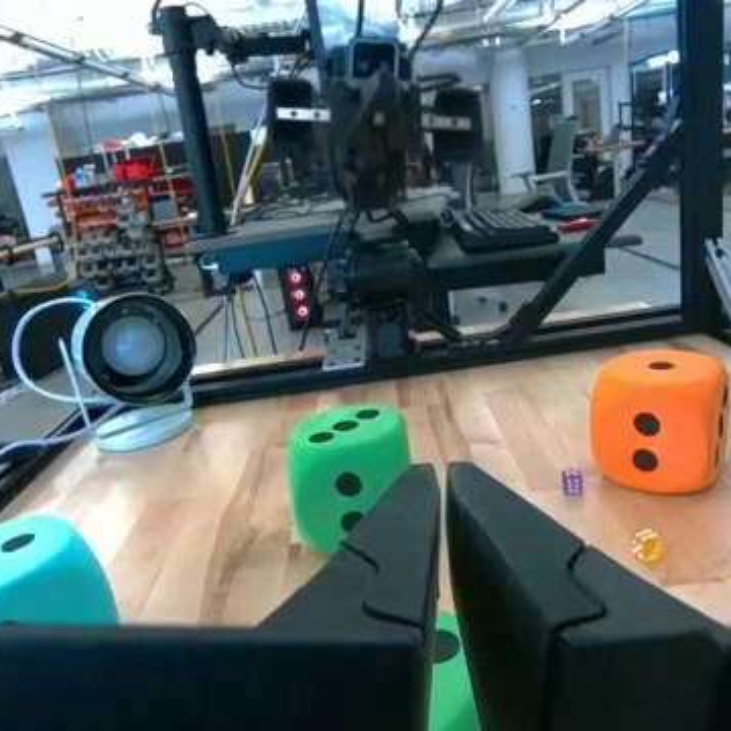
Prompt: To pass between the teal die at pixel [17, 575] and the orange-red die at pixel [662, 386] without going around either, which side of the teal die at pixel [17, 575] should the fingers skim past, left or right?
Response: Right

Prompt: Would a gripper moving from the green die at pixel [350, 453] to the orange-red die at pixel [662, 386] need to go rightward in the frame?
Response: Yes

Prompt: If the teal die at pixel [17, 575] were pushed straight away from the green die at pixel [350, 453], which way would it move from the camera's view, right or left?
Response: Left

